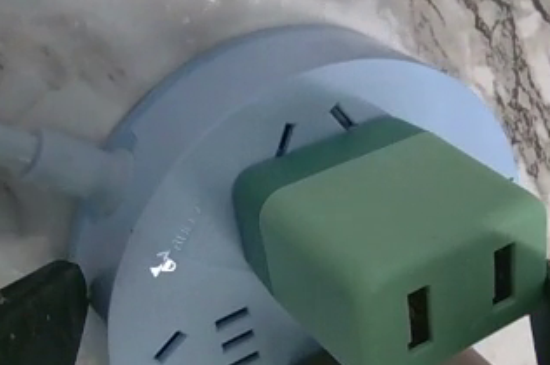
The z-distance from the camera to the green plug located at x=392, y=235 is 121 mm.
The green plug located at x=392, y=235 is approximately 45 mm in width.
